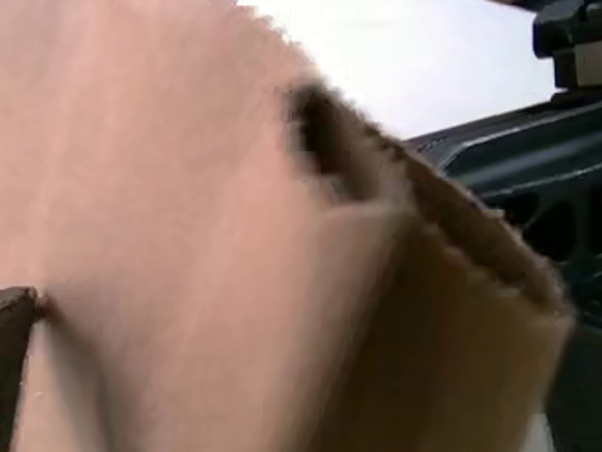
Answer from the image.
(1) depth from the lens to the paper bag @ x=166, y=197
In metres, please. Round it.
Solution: ~0.07 m.
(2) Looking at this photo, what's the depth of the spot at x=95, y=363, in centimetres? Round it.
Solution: ~9 cm.
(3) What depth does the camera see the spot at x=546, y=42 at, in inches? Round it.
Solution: ~5 in.
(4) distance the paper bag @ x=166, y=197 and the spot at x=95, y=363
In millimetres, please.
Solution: ~25 mm.
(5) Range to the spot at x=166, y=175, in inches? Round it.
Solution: ~3 in.
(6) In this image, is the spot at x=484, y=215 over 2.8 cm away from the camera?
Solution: Yes.
